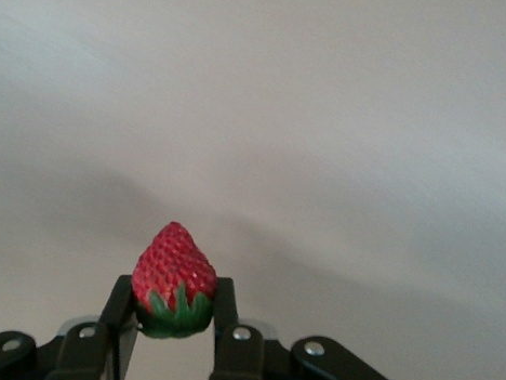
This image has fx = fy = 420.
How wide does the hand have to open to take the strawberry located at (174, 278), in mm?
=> The strawberry located at (174, 278): about 30 mm.
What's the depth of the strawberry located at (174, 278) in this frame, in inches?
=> I'd estimate 5.5 in.
